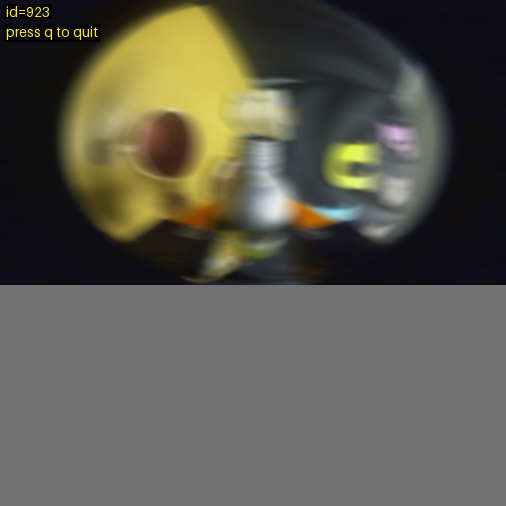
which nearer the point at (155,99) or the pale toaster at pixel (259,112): point at (155,99)
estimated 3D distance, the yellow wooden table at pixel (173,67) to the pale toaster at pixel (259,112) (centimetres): 26.2
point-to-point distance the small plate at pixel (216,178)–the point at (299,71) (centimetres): 90.7
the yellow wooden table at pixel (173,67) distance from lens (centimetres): 16.7
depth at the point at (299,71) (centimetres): 72.1
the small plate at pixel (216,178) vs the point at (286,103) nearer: small plate at pixel (216,178)
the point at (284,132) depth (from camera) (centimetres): 44.7
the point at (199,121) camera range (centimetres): 27.5
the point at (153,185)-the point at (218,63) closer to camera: point at (153,185)
